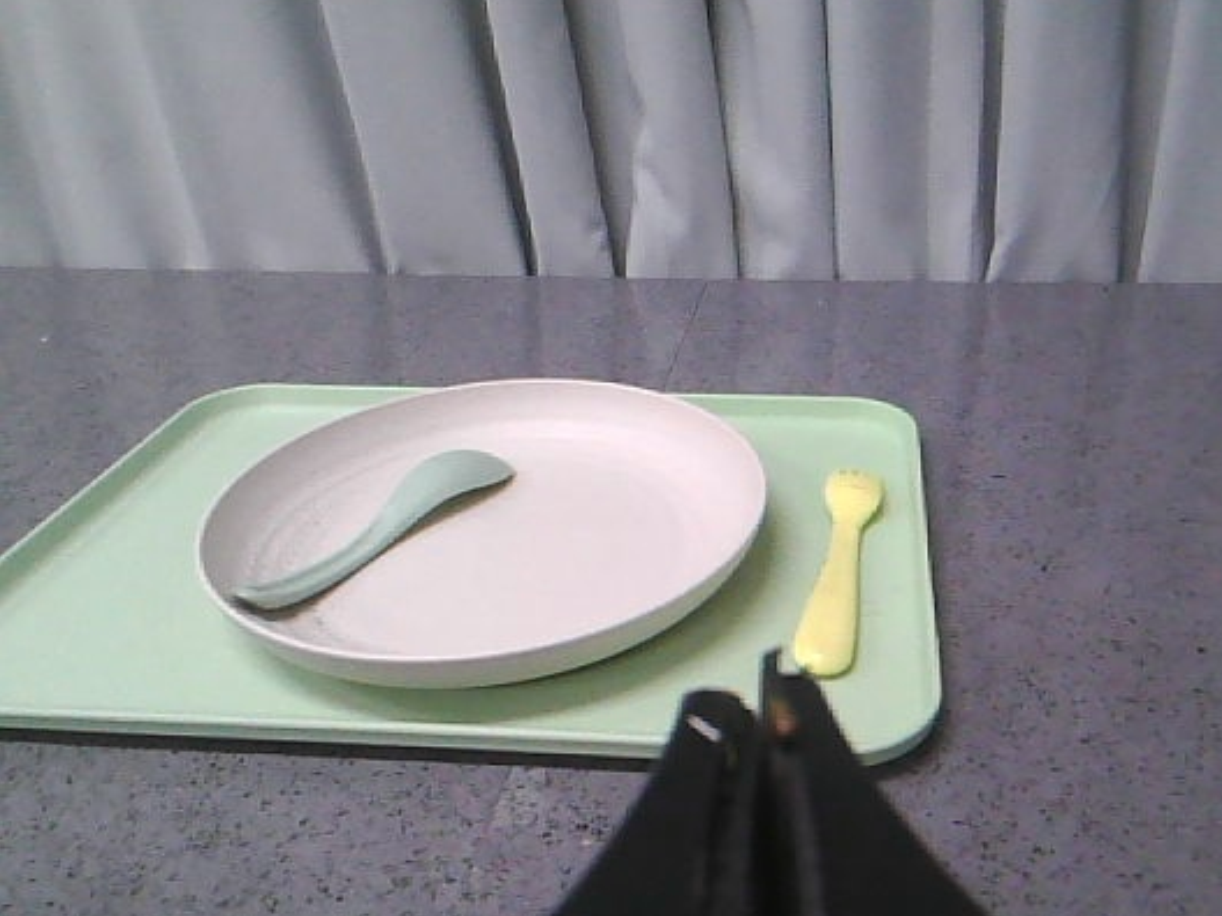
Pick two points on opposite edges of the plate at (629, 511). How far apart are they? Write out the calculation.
Actual size ~ 21.8 cm
Edges: (198, 566), (765, 503)
Size in the image = sqrt((765 - 198)**2 + (566 - 503)**2) = 570 px
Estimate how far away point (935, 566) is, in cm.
47.5
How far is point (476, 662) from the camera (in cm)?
37.4
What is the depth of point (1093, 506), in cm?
51.6
